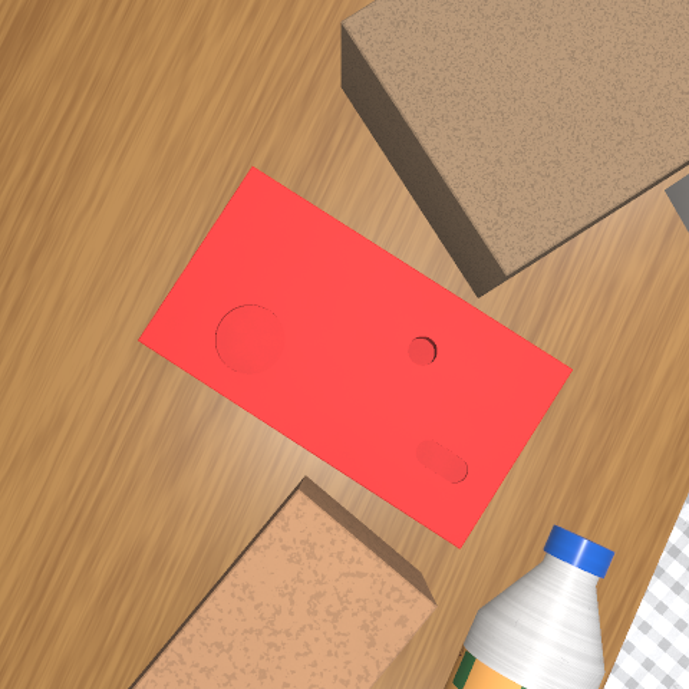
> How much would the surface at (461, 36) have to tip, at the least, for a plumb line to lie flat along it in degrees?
90
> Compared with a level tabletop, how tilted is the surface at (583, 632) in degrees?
38
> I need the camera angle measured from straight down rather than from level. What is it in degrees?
4
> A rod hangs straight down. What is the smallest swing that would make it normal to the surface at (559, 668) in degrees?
7
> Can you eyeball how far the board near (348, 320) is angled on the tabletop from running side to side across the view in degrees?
33
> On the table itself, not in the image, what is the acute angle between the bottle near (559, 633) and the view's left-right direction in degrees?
66
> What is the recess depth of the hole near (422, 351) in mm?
15
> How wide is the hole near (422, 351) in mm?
14
